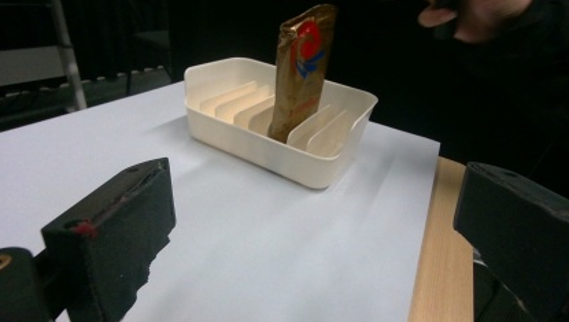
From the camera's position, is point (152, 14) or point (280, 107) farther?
point (152, 14)

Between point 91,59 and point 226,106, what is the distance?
90.58 inches

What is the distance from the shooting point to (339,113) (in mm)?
426

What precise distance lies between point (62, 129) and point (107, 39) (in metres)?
2.22

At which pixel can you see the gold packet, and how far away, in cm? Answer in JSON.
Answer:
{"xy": [300, 73], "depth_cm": 32.2}

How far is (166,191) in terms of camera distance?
0.08 metres

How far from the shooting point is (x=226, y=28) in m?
1.35

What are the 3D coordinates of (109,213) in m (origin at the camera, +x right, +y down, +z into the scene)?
(-0.035, 0.011, 0.060)

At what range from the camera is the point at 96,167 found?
33.9 cm

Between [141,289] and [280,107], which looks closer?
[141,289]

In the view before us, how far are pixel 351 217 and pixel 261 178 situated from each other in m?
0.12

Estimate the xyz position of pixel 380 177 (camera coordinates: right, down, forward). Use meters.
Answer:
(0.130, 0.022, 0.403)

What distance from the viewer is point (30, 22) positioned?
1584 mm

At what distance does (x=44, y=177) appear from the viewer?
12.35 inches

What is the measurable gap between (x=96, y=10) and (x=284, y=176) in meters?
2.39

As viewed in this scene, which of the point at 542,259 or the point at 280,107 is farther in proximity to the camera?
the point at 280,107

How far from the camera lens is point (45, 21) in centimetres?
163.7

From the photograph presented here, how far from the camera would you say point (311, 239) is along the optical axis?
0.953 feet
